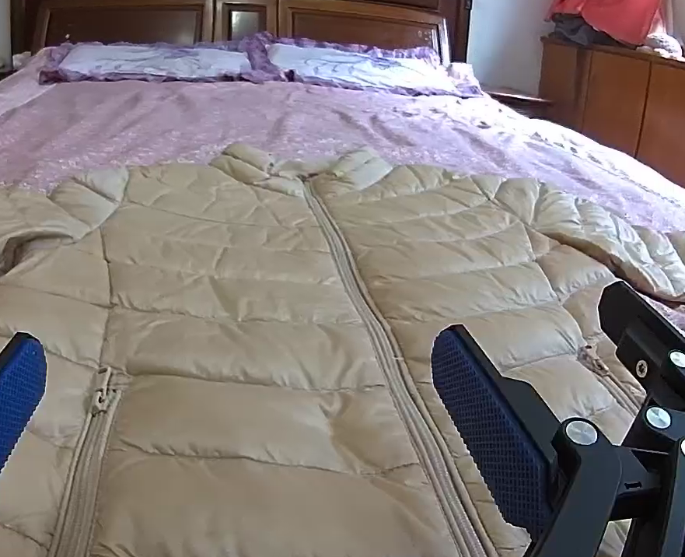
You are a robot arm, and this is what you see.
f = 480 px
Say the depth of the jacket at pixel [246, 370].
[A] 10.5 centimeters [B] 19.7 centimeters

[B]

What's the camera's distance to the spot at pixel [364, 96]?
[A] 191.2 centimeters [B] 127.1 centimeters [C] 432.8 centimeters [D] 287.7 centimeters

[B]

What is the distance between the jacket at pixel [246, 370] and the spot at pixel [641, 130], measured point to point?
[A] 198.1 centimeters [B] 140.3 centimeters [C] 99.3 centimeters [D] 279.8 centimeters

[A]

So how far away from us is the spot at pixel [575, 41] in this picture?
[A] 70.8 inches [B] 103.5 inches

[A]

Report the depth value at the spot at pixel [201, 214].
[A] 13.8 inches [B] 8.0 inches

[A]

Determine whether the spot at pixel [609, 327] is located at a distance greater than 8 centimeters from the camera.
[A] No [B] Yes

[B]

